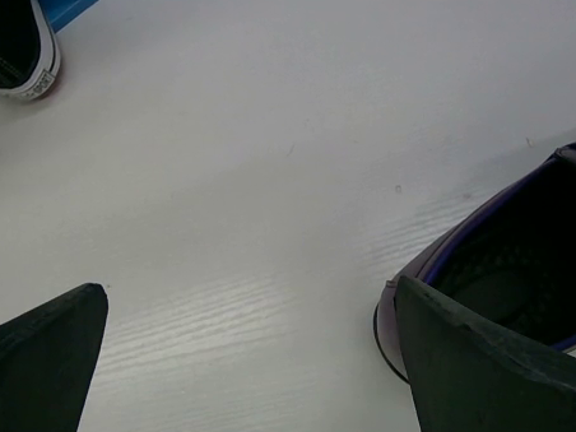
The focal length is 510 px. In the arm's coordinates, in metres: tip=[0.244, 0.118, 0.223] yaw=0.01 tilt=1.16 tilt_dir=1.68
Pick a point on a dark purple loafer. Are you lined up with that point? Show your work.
Dark purple loafer: at (565, 254)
Going straight down, the gripper lands at: (330, 336)
Error right in the image ≈ 0.142 m
Error up in the image ≈ 0.042 m
Image right, in the arm's axes = (cos(yaw), sin(yaw)) = (cos(0.01), sin(0.01)) = (1.000, 0.010)
Image up, in the arm's axes = (-sin(yaw), cos(yaw)) = (-0.010, 1.000)
Move = error right × image right + error up × image up = 0.142 × (1.000, 0.010) + 0.042 × (-0.010, 1.000) = (0.142, 0.043) m
New position = tip + move = (0.244, 0.118) + (0.142, 0.043) = (0.386, 0.161) m
Distance to move = √(0.142² + 0.043²) = 0.148 m
Lined up (within 0.02 m)? 0.148 ≥ 0.02, so no
